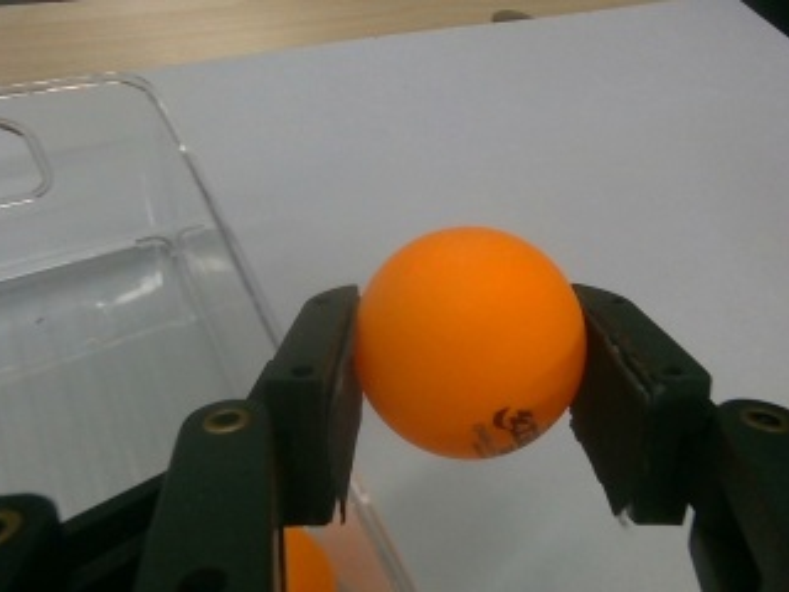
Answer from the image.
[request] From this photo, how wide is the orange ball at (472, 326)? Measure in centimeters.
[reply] 3.4 cm
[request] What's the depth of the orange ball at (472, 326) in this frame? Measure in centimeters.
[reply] 6.9 cm
